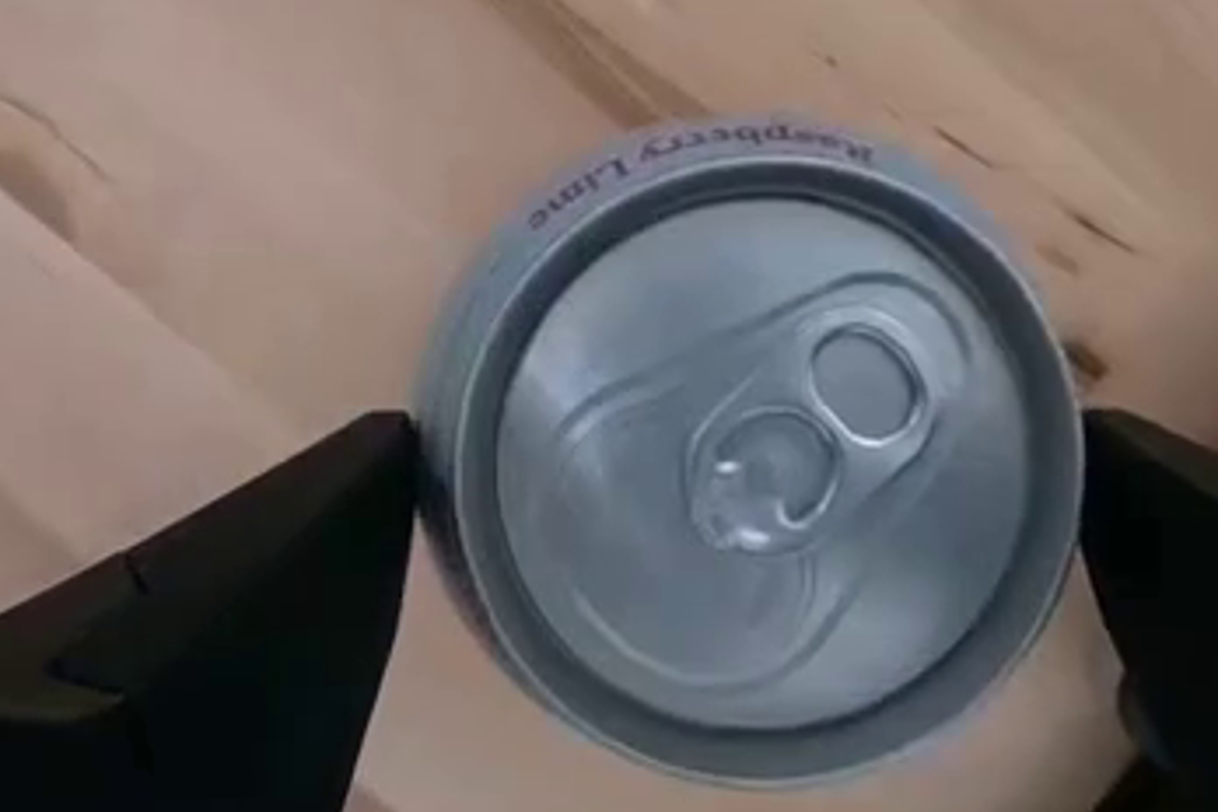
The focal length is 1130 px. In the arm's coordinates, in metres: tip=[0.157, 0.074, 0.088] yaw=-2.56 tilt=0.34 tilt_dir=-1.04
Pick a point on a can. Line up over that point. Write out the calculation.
Can: at (747, 411)
Where the gripper would land: (755, 453)
Error right in the image ≈ -0.002 m
Error up in the image ≈ 0.006 m
Image right, in the arm's axes = (cos(yaw), sin(yaw)) = (cos(-2.56), sin(-2.56)) = (-0.836, -0.549)
Image up, in the arm's axes = (-sin(yaw), cos(yaw)) = (0.549, -0.836)
Move = error right · image right + error up · image up = -0.002 · (-0.836, -0.549) + 0.006 · (0.549, -0.836) = (0.005, -0.004) m
Target = tip + move = (0.157, 0.074) + (0.005, -0.004) = (0.162, 0.070) m
Distance to move = √(0.005² + (-0.004)²) = 0.006 m
Lined up before moving (within 0.02 m)? 0.006 < 0.02, so yes
